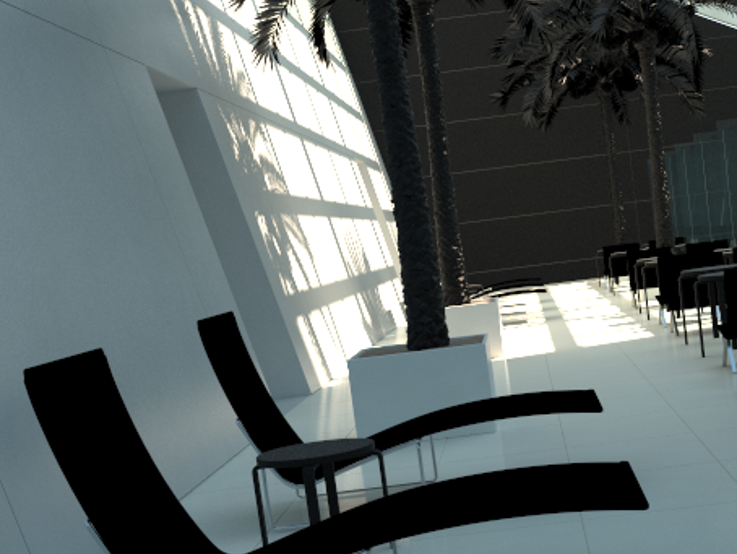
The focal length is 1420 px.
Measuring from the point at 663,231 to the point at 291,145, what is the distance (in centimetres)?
691

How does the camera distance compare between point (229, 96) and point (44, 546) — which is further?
point (229, 96)

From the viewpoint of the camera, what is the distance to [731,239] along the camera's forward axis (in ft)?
68.7

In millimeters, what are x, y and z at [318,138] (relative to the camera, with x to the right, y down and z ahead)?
(-774, -2216, 23618)

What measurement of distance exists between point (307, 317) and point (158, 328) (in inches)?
245

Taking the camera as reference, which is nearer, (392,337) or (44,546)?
(44,546)

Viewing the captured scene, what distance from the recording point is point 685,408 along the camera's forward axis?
9951mm

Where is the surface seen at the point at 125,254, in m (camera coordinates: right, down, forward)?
(-1.63, -0.14, 9.88)

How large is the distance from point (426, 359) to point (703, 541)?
439 cm

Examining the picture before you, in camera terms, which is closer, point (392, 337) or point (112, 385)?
point (112, 385)

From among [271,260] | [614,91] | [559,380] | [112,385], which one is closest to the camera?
[112,385]

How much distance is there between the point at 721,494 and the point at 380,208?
23780mm

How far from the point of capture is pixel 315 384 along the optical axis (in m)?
15.1

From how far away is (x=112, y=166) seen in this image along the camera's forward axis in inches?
410

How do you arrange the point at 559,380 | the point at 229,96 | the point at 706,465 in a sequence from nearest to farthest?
the point at 706,465
the point at 559,380
the point at 229,96

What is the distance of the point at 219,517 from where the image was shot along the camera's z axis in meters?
8.15

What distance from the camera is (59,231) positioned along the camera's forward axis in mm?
8676

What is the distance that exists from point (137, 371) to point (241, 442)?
2.08 m

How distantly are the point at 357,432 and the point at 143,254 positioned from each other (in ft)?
6.48

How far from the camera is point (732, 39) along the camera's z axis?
1354 inches

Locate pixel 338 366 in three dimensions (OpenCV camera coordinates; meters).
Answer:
(-0.35, 1.08, 17.01)

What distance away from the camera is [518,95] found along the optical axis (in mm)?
34967

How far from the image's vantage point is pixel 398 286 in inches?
1096
